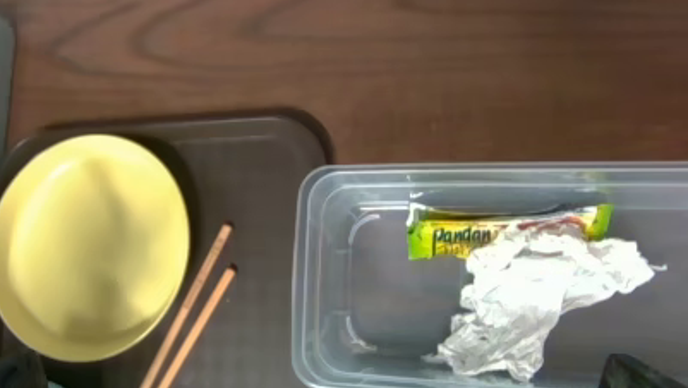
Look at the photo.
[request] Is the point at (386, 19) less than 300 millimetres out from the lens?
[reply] No
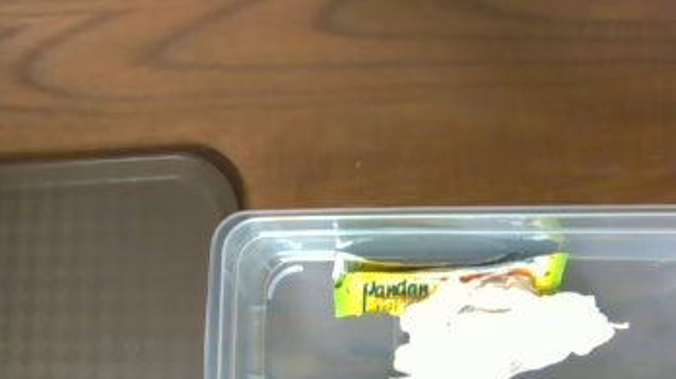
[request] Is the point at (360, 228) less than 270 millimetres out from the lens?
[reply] No
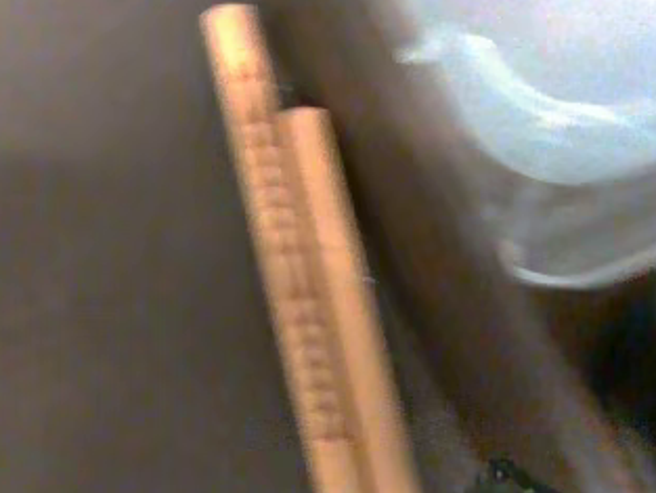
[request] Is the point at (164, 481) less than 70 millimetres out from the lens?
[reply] No
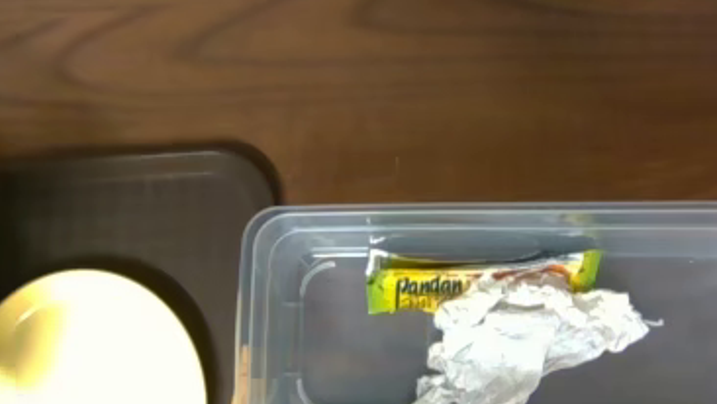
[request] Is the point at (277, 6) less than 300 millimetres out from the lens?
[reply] No
